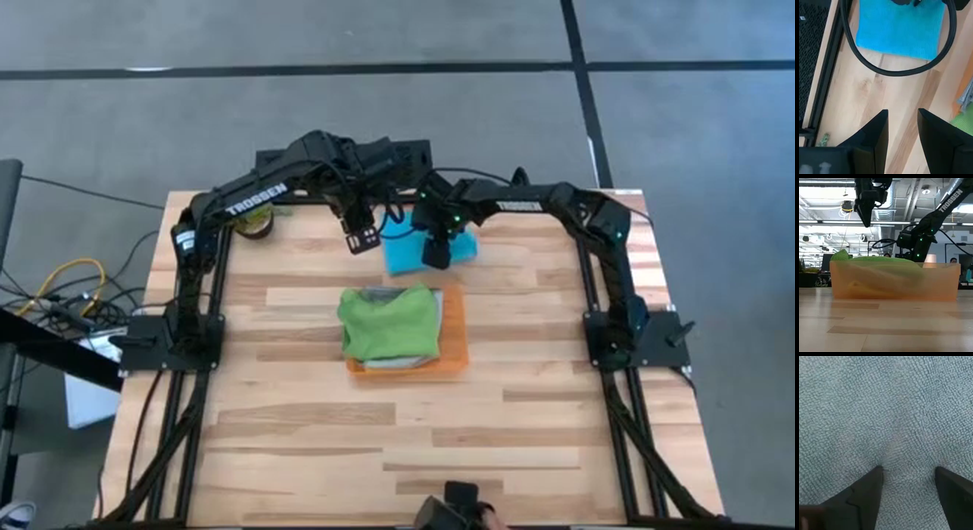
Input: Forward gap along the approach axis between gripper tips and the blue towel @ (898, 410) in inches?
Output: 0.5 in
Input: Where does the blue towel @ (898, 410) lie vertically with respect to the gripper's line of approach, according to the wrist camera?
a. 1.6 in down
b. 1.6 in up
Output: b
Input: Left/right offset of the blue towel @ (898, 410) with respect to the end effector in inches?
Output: 0.3 in to the left
